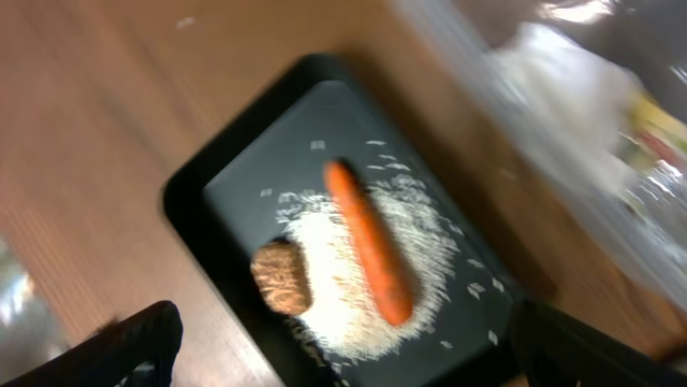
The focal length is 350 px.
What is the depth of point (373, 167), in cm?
28.2
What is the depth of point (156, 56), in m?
0.322
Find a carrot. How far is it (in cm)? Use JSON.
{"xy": [378, 253], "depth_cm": 26.3}
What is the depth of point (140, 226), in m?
0.335
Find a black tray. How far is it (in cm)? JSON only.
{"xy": [316, 108], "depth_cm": 29.0}
